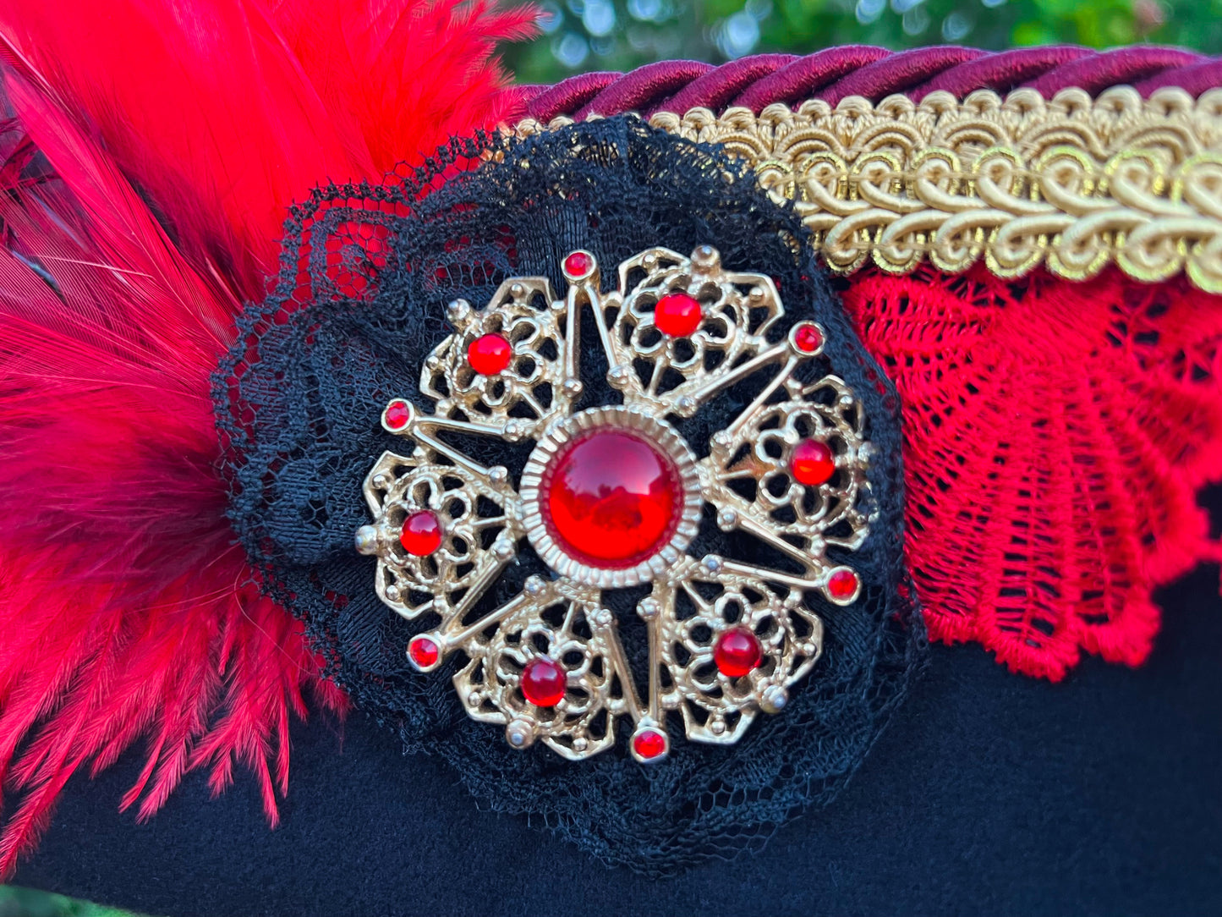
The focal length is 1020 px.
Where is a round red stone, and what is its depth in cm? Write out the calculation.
Pixel: (611, 499)
Edges: (543, 496), (680, 502)
Apparent span = √((680 - 543)² + (502 - 496)²) = 137 px
Actual span ≈ 1.6 cm
Depth = focal length × actual span / apparent span = 1020 × 1.6 / 137 = 11.9 cm
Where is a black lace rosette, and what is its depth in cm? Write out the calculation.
Pixel: (411, 326)
Edges: (362, 191), (820, 802)
Apparent span = √((820 - 362)² + (802 - 191)²) = 764 px
Actual span ≈ 9.1 cm
Depth = focal length × actual span / apparent span = 1020 × 9.1 / 764 = 12.1 cm
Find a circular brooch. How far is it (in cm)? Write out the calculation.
Pixel: (623, 502)
Edges: (466, 707), (777, 293)
Apparent span = √((777 - 466)² + (707 - 293)²) = 518 px
Actual span ≈ 6.1 cm
Depth = focal length × actual span / apparent span = 1020 × 6.1 / 518 = 12.0 cm
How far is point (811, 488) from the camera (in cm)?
11.8
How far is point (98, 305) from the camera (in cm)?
13.0
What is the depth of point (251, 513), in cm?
12.1
